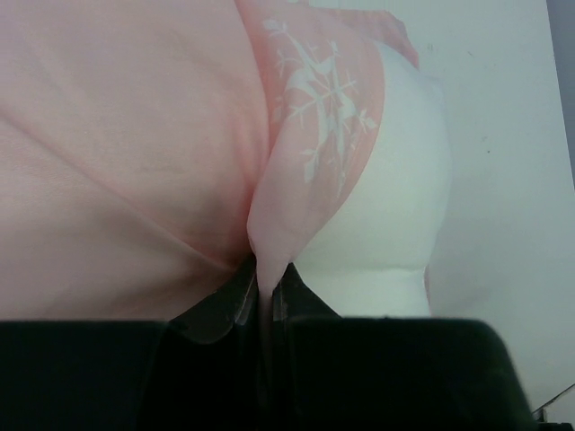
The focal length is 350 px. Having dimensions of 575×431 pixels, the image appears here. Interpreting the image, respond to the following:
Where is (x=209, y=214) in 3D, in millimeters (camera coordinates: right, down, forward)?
(-36, -6, 166)

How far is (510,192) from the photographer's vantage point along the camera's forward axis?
445mm

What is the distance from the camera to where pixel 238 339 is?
72 mm

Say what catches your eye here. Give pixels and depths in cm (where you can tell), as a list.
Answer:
- pillow [395,206]: 18.9 cm
- pillowcase [297,188]

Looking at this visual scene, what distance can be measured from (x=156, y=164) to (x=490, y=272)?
1.319 ft

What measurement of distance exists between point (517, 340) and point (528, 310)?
44 mm

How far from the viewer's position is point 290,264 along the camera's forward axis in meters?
0.13

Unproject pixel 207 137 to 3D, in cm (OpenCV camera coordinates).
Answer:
(-3.9, -4.4, 17.1)

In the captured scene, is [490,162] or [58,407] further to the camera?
[490,162]

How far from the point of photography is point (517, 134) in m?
0.46

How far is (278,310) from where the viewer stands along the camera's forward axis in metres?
0.09

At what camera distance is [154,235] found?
161 millimetres

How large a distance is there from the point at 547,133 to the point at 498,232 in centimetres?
19.0

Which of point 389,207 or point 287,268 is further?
point 389,207

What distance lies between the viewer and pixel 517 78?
470 mm

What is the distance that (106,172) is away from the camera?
16.0cm

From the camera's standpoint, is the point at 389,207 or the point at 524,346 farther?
the point at 524,346

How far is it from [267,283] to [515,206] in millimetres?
449
